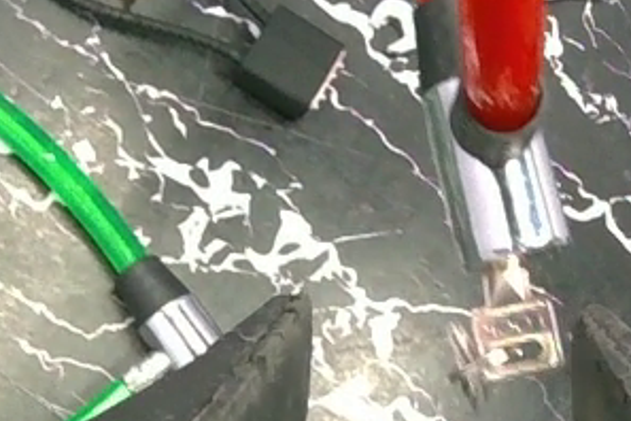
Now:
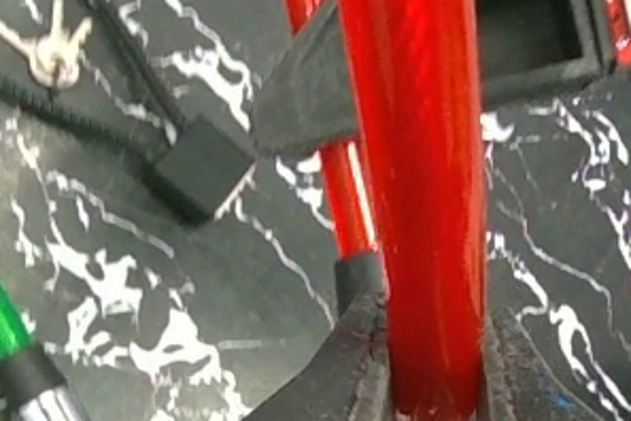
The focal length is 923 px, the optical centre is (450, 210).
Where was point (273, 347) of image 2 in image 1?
[389, 236]
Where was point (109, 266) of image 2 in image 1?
[213, 173]
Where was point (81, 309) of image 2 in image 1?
[192, 218]
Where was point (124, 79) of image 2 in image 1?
out of view
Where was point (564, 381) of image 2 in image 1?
out of view
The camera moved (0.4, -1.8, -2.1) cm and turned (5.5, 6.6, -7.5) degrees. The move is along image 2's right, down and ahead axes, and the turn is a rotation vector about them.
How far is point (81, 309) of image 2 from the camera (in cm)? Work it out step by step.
In image 1: (192, 218)
Lens distortion: small
Without the rotation = (192, 218) rotated by (-5.5, -6.6, 7.5) degrees = (67, 266)
Disparity in y = 266 - 309 = -43 px
Pixels from centre = 266 - 210 = 56 px
Depth = (focal length * move down - pixels from centre * move ahead) / disparity = (923 * (-1.8) - 56 * (-2.1)) / (-43) = (-1661.4 - (-117.6)) / (-43) = -1543.8 / (-43) = 35.9 cm
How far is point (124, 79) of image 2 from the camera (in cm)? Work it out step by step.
In image 1: out of view, so can't triangulate
Estimated depth: about 37.9 cm
